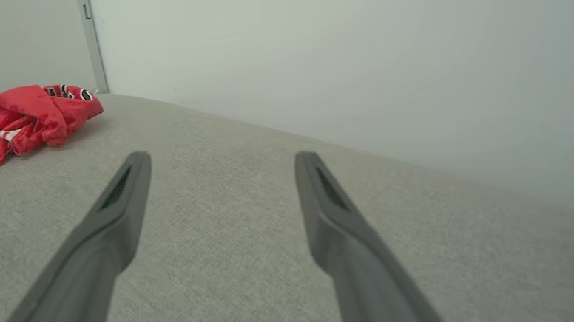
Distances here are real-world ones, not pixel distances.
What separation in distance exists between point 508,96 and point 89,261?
1.798 ft

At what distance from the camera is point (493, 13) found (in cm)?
47.2

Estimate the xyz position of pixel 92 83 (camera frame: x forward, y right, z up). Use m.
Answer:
(0.880, -0.519, 0.207)

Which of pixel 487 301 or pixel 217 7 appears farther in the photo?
pixel 217 7

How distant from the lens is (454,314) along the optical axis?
23.3 centimetres

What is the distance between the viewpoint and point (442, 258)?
27.4cm

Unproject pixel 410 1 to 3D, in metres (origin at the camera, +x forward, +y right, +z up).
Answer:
(0.505, 0.164, 0.214)

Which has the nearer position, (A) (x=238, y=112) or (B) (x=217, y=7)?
(B) (x=217, y=7)

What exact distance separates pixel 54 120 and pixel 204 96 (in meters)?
0.41

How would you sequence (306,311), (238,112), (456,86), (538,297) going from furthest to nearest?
1. (238,112)
2. (456,86)
3. (538,297)
4. (306,311)

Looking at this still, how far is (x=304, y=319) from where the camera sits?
0.721ft

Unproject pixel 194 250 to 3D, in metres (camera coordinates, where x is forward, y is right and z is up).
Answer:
(0.258, -0.068, -0.066)

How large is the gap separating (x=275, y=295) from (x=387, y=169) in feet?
0.69

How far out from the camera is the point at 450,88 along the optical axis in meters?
0.53

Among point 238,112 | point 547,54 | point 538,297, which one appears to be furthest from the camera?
point 238,112

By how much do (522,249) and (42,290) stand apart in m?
0.32

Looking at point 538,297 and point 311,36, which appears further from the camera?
point 311,36

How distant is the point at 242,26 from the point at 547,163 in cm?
49.2

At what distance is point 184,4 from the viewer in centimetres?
67.8

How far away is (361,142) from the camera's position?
2.041ft

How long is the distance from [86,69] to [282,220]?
81.4 centimetres

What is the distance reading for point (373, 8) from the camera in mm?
529

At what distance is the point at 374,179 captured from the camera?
1.210 feet
